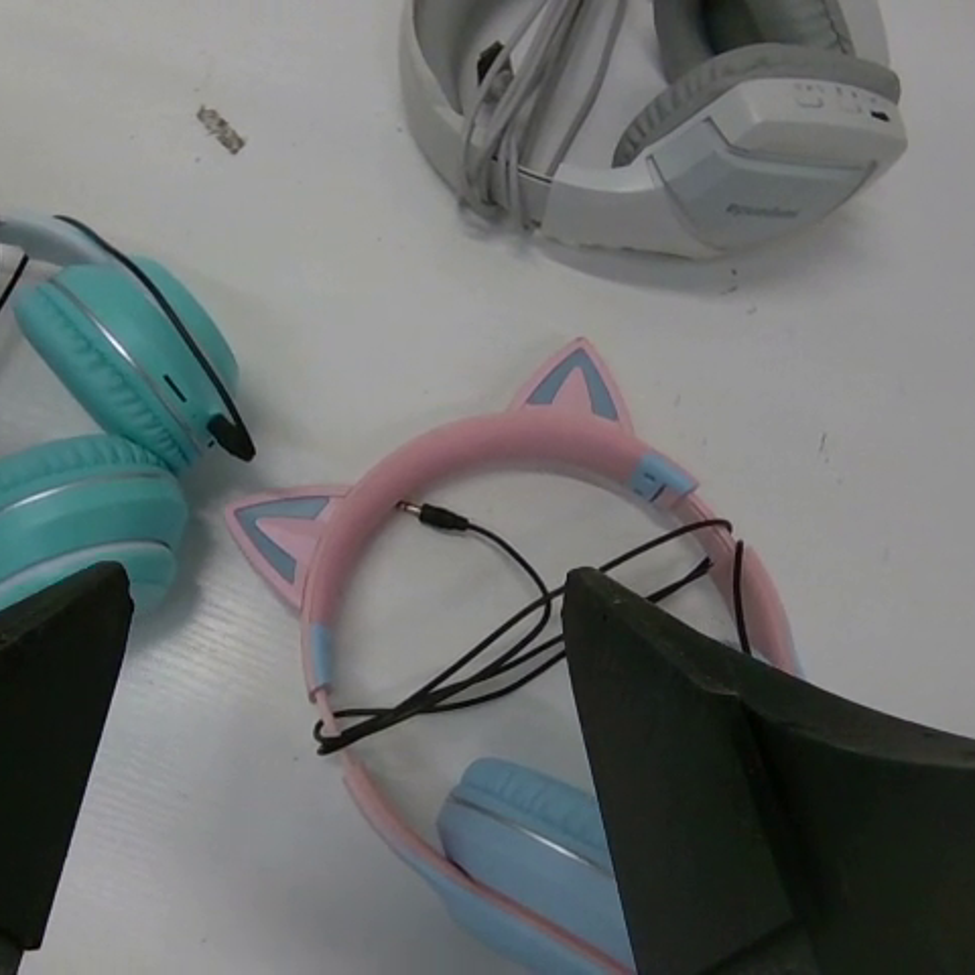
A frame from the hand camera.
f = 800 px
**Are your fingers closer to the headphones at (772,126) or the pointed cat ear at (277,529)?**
the pointed cat ear

